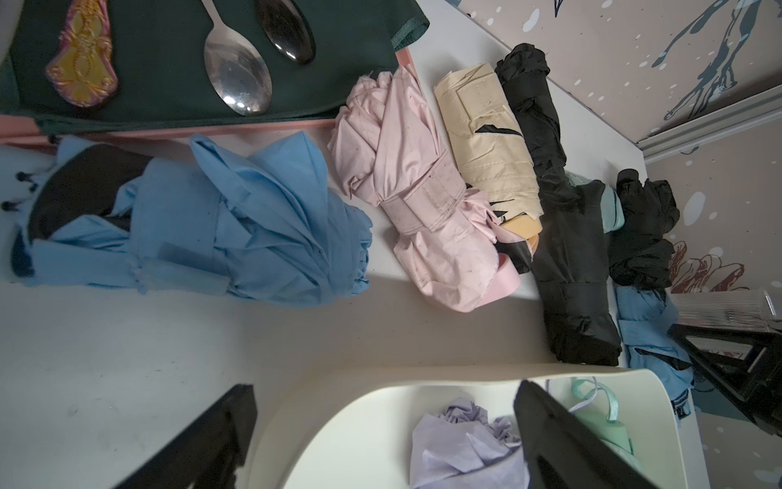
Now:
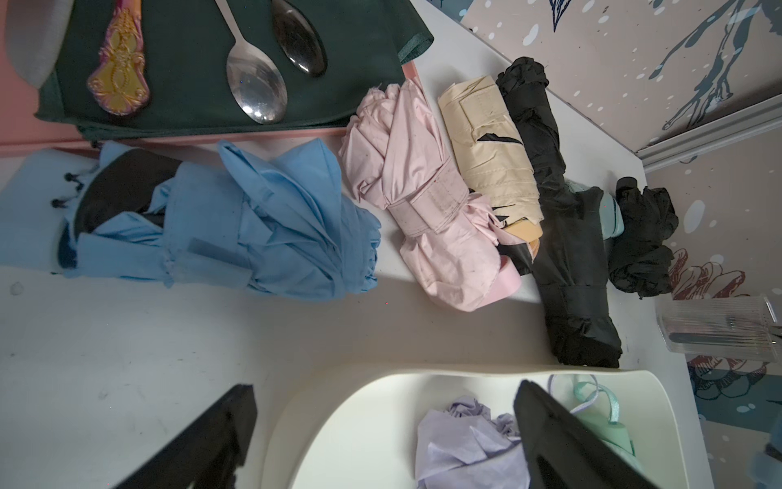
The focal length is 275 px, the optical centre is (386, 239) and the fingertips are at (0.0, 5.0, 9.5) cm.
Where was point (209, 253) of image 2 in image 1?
[181, 259]
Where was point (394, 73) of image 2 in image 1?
[387, 60]
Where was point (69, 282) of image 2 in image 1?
[31, 291]
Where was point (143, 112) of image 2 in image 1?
[111, 103]
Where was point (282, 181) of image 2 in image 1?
[261, 180]
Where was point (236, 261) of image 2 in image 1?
[212, 268]
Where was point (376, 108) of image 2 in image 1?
[367, 98]
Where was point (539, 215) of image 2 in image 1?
[538, 210]
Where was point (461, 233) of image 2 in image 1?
[457, 231]
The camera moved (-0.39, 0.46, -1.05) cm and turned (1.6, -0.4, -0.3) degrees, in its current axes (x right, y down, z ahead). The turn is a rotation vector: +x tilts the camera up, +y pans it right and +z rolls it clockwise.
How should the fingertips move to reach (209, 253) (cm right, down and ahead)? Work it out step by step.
Same point in image 1: (181, 259)
Lens distortion: small
Without the rotation = (181, 259) rotated by (-1.6, 0.4, 0.3) degrees = (183, 266)
Disparity in x = 183 − 209 = -26 px
Pixels from centre = 183 − 386 = -203 px
Depth = (focal length × move right − pixels from centre × move ahead) / disparity = (275 × (-0.39) − (-203) × (-1.05)) / (-26) = (-107.25 − 213.15) / (-26) = -320.4 / (-26) = 12.3 cm
Right of the camera = (x − centre x) × depth / focal length = (209 − 386) × 12.3 / 275 = -7.9 cm
Down from the camera = (y − centre y) × depth / focal length = (253 − 239) × 12.3 / 275 = 0.6 cm
Offset = (right, down, depth) − fingertips = (-7.9, 0.6, 12.3) − (0.0, 5.0, 9.5) = (-7.9, -4.4, 2.8) cm
Between the fingers? no
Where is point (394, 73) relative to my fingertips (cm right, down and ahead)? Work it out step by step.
Same point in image 1: (387, 60)
Lens distortion: small
Without the rotation = (387, 60) rotated by (-1.6, 0.4, 0.3) degrees = (390, 71)
Disparity in x = 390 − 394 = -4 px, too small to triangulate
Depth by eye ≈ 25.5 cm
Right of the camera ≈ 0.8 cm
Down from the camera ≈ -14.4 cm
Offset = (right, down, depth) − fingertips = (0.8, -14.4, 25.5) − (0.0, 5.0, 9.5) = (0.8, -19.4, 16.0) cm
Between the fingers? no
